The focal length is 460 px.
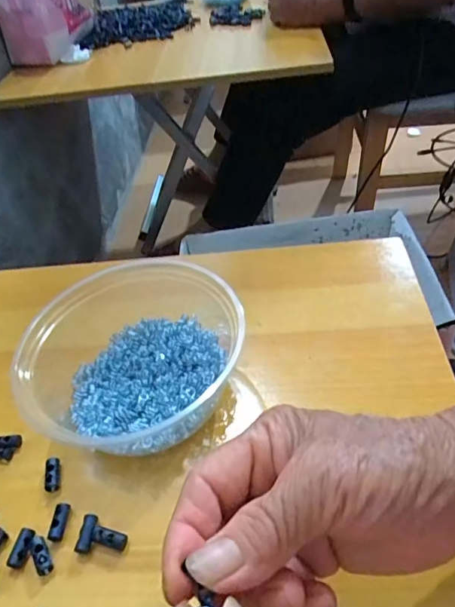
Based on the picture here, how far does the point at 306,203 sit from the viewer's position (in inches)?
55.61

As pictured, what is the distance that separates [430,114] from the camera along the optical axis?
883mm

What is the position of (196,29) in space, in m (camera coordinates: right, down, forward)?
(-0.068, -0.617, 1.026)

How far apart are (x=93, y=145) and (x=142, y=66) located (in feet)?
1.246

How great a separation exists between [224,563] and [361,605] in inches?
4.06

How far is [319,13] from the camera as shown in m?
0.865

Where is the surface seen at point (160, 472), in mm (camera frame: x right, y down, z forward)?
(-40, 101, 284)

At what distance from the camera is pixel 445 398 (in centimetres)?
29.0

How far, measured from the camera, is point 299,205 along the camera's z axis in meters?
1.406

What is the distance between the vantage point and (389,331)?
1.093ft

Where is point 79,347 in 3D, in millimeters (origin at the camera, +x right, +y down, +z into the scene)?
(-114, 34, 367)

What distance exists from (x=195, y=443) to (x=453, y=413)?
0.155 m

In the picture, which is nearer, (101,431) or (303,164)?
(101,431)

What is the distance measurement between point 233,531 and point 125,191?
1.498 m

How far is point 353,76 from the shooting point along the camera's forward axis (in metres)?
1.039

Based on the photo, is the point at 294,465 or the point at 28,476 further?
the point at 28,476

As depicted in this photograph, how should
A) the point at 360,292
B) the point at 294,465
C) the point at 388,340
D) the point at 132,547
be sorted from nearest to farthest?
the point at 294,465 < the point at 132,547 < the point at 388,340 < the point at 360,292

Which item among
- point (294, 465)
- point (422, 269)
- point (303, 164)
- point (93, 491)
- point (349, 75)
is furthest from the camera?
point (303, 164)

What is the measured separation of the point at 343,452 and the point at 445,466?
4.0 centimetres

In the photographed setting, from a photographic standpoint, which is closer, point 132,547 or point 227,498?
point 227,498

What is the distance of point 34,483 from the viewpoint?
28.8 cm

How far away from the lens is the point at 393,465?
173 millimetres

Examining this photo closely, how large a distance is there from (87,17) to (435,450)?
41.76 inches
